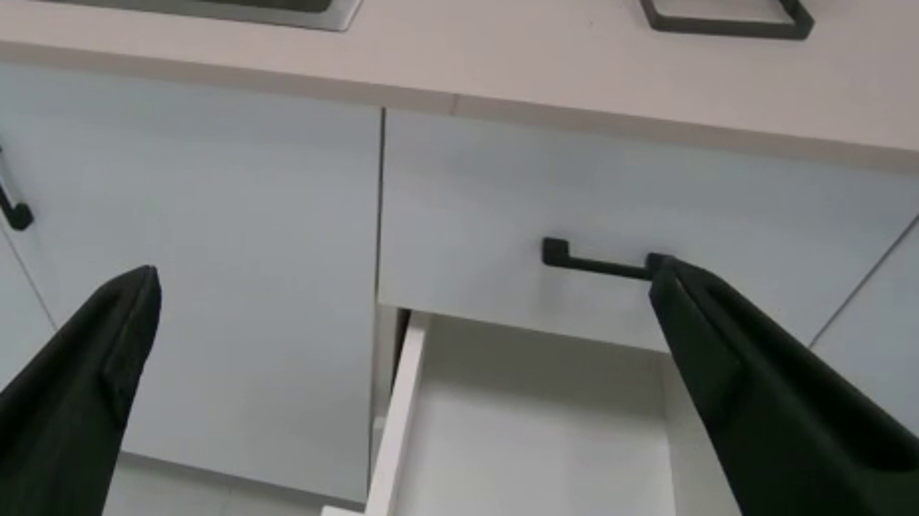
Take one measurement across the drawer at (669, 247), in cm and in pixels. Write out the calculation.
Actual size ≈ 37.0 cm
Edges: (384, 211), (866, 273)
Size in pixels = √((866 − 384)² + (273 − 211)²) = 486 px
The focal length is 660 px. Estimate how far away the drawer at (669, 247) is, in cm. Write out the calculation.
Depth = focal length × actual size / size in pixels = 660 × 37.0 / 486 = 50.2 cm
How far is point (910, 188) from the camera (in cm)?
43.2
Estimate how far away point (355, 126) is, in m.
0.485
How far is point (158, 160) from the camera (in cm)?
55.3
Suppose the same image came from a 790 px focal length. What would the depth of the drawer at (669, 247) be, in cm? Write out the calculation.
Depth = focal length × actual size / size in pixels = 790 × 37.0 / 486 = 60.1 cm
